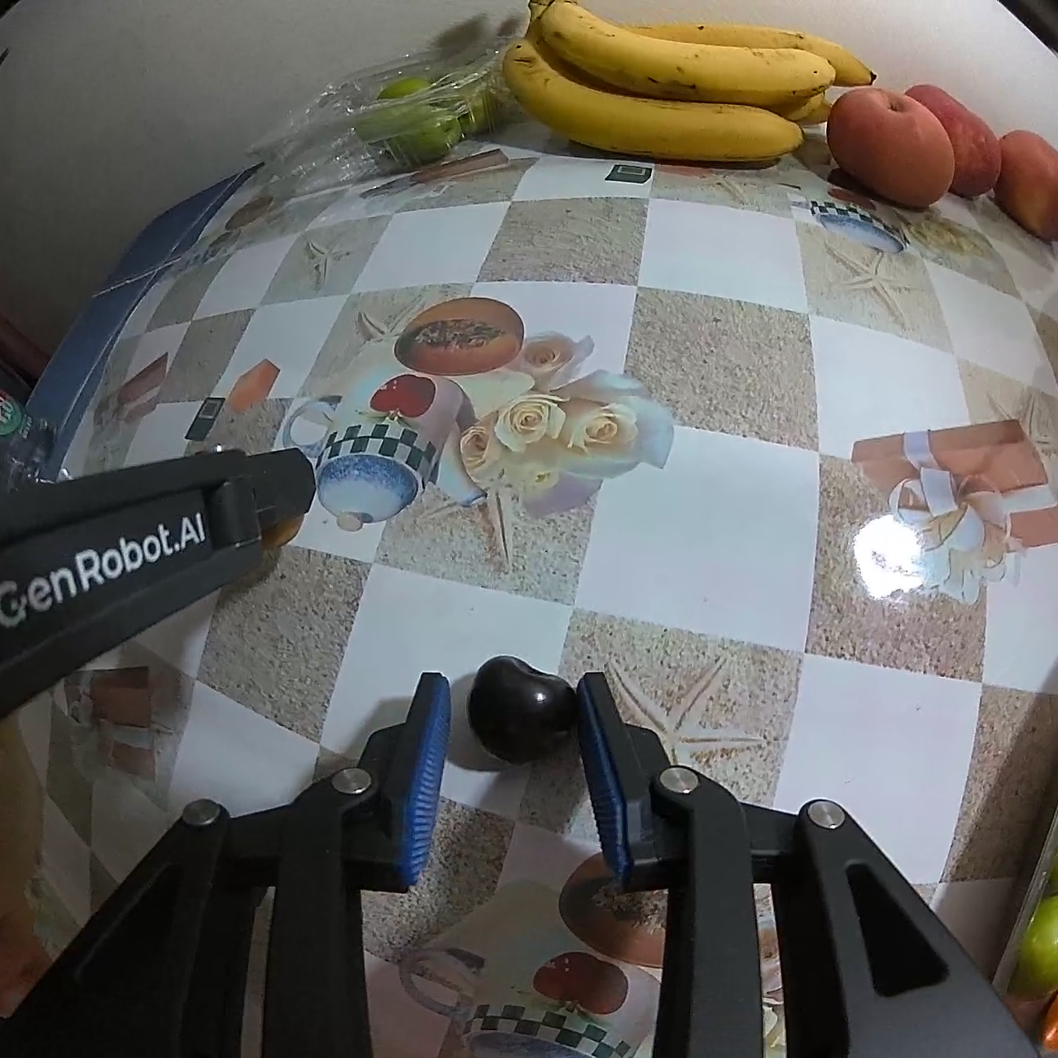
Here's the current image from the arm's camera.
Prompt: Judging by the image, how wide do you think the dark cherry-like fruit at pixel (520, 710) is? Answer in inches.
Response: Approx. 1.0 in.

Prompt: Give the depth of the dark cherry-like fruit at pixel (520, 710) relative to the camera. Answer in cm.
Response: Approx. 11.3 cm.

